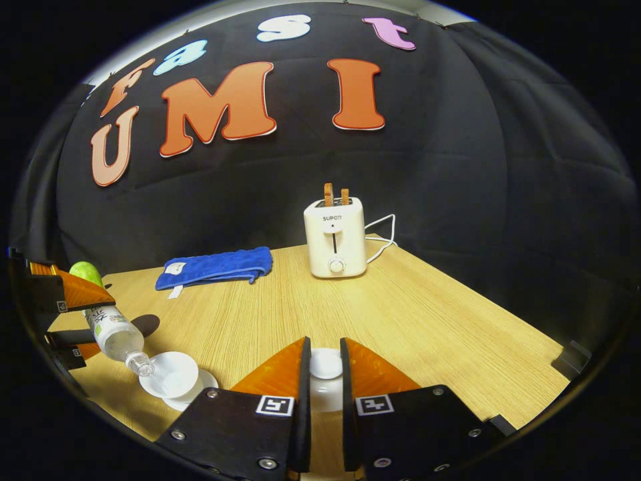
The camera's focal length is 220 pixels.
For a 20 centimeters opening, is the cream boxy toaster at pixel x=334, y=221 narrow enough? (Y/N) Y.
